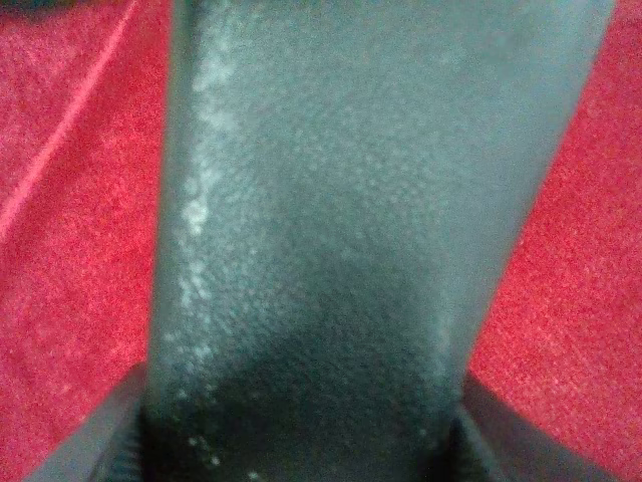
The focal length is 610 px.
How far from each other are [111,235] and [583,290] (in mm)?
224

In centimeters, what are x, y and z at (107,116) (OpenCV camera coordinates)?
(-11.7, -7.3, 33.1)

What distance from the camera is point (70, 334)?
0.987 feet

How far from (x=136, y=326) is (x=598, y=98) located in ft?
0.78

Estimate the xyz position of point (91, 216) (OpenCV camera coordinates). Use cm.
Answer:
(-12.0, -1.9, 31.6)

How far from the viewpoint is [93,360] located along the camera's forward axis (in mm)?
296

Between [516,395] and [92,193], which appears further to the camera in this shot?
[92,193]

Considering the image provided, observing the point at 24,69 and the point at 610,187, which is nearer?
the point at 610,187

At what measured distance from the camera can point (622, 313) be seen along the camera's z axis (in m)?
0.26

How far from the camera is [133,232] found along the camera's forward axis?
12.21 inches

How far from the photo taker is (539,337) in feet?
0.86

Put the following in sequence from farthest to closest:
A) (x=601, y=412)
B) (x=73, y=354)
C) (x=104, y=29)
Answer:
(x=104, y=29)
(x=73, y=354)
(x=601, y=412)

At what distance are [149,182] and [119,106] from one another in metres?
0.05

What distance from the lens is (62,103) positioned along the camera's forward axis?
1.107 ft

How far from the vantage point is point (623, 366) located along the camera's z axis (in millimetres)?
256

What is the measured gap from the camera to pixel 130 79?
0.33 metres

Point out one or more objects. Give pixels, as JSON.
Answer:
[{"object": "case", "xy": [331, 251]}]

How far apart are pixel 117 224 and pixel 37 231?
0.142ft
